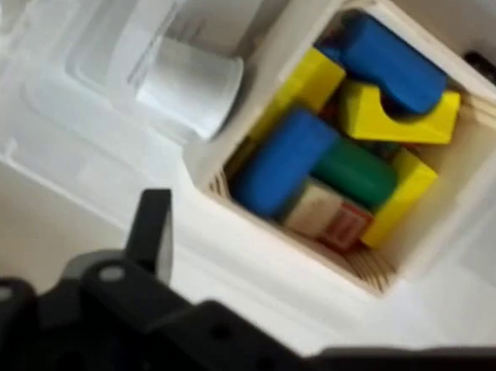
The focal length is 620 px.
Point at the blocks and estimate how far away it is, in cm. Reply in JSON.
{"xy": [357, 171], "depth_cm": 36.6}
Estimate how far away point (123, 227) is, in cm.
38.1
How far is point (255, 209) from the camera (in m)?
0.345
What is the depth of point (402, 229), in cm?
37.9
